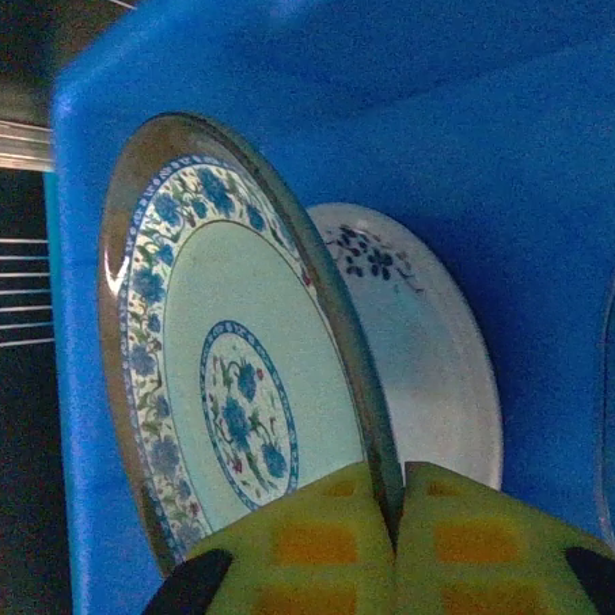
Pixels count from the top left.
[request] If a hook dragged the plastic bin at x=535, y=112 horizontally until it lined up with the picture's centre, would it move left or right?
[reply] Left.
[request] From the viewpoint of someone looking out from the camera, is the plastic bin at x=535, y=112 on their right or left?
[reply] Right.
